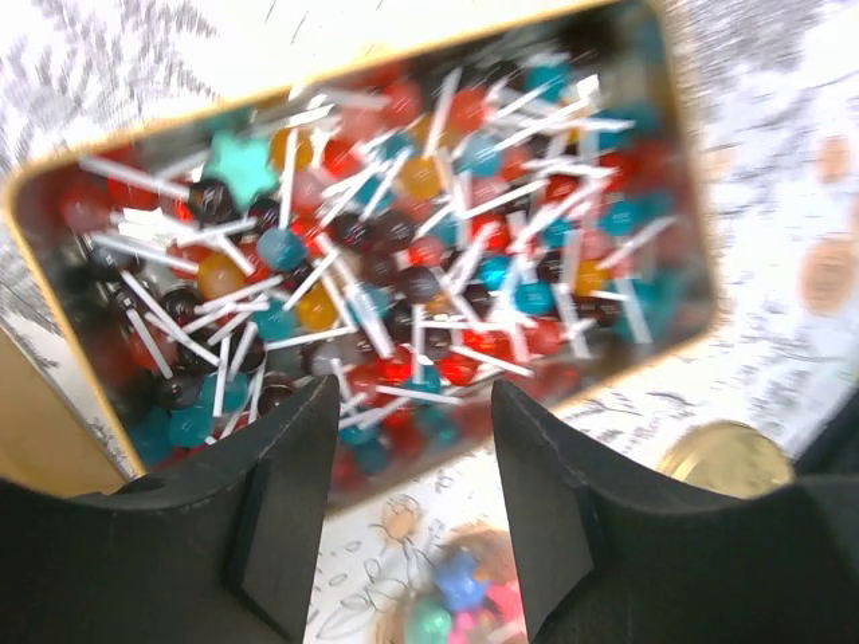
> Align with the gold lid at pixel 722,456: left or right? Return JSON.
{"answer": "right"}
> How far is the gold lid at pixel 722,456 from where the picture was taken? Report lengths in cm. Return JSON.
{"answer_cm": 24.6}
